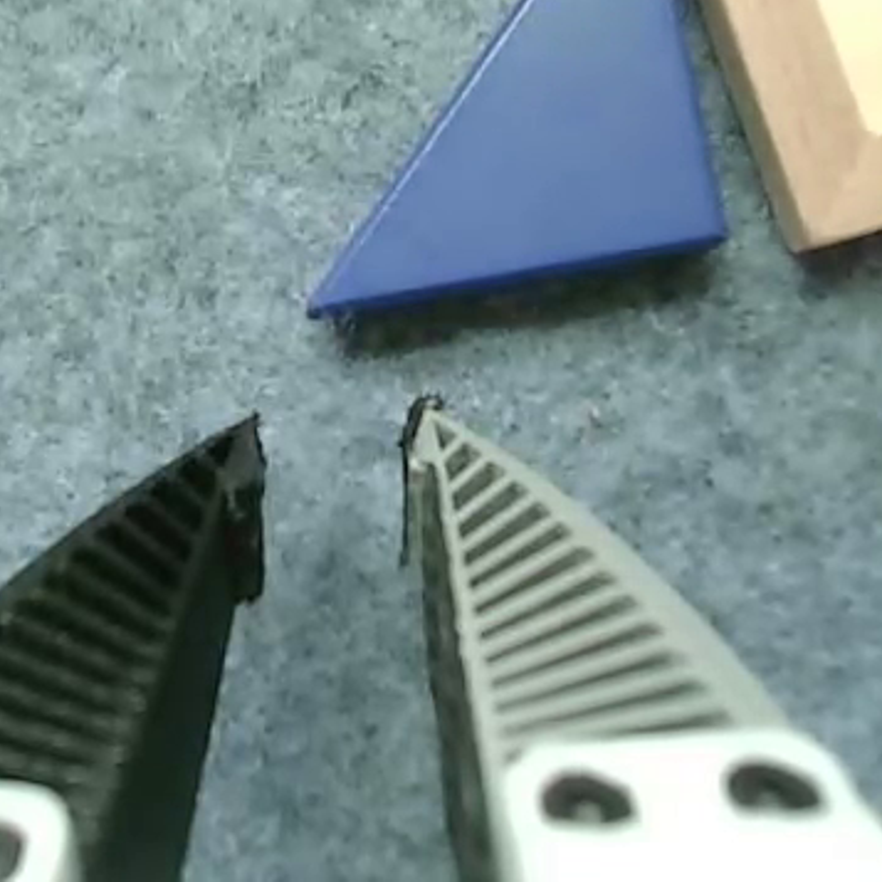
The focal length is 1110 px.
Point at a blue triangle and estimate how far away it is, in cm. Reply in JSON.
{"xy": [562, 164], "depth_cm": 12.5}
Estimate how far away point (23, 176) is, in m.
0.144
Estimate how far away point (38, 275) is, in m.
0.143
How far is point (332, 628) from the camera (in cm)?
13.5
